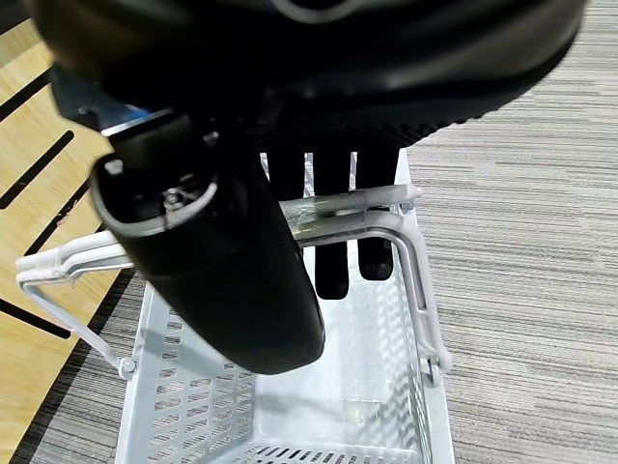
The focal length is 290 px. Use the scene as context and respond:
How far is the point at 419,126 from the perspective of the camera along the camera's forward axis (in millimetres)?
63

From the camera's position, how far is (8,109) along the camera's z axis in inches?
18.33

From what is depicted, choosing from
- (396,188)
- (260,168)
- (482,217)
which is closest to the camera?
(260,168)

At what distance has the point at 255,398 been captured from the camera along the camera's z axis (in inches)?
14.91

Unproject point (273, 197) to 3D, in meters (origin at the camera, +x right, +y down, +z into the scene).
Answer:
(-0.008, -0.010, 0.065)

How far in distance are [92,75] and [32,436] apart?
87.1 centimetres

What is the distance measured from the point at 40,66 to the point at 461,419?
99.1 centimetres

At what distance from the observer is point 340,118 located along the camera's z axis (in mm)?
54

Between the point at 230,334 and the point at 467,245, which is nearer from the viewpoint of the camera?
the point at 230,334

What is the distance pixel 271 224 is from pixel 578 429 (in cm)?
73.7

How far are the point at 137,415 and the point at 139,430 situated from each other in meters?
0.013

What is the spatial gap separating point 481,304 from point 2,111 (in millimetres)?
973

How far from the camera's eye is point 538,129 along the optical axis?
0.988 meters

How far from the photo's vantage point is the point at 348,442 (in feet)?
1.172

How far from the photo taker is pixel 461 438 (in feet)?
1.713

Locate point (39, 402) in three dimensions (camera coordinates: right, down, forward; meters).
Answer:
(-0.507, 0.304, 0.541)

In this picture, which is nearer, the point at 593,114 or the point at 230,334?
the point at 230,334

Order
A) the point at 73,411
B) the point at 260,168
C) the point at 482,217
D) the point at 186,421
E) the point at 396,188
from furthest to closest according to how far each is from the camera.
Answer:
the point at 482,217
the point at 73,411
the point at 186,421
the point at 396,188
the point at 260,168

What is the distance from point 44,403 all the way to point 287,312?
34.46 inches

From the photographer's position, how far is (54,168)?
55.0 cm

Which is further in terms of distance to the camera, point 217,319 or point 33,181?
point 33,181

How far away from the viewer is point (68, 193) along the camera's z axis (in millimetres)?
579

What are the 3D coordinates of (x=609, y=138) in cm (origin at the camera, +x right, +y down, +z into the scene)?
(96.6, -32.9, 91.5)
